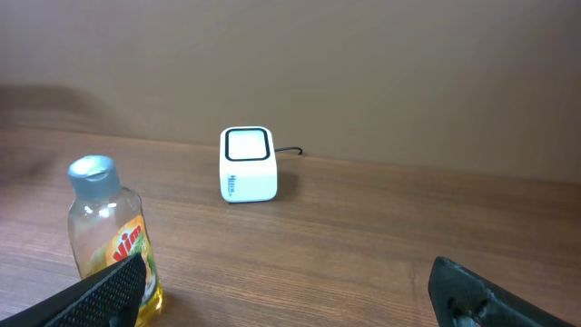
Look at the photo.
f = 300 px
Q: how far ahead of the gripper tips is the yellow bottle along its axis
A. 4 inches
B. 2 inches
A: A. 4 inches
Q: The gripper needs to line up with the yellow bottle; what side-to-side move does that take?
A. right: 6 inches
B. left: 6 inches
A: B. left: 6 inches
